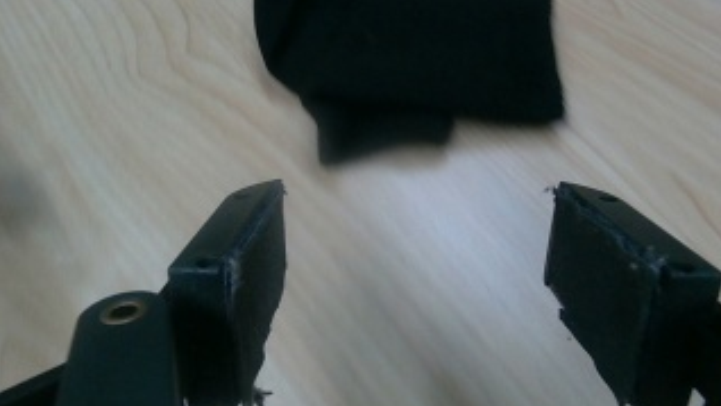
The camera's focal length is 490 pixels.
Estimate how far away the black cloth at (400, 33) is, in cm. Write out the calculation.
True span: about 12.4 cm
Opposite edges: (264, 59), (549, 5)
Span in the image = sqrt((549 - 264)^2 + (59 - 5)^2) = 290 px
Depth = focal length * true span / span in the image = 490 * 12.4 / 290 = 21.0 cm
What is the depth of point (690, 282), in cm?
6.8
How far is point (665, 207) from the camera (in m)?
0.178
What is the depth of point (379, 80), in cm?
19.2
